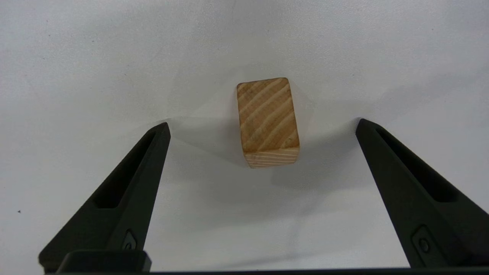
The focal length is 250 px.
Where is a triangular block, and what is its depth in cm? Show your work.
Position in the image: (267, 122)
Opposite edges: (239, 127), (295, 119)
Size in pixels = √((295 − 239)² + (127 − 119)²) = 57 px
Real size ≈ 2.5 cm
Distance from the camera = focal length × real size / size in pixels = 250 × 2.5 / 57 = 11.0 cm
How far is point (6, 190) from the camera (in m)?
0.151
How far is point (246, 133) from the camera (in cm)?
10.8
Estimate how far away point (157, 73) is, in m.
0.116
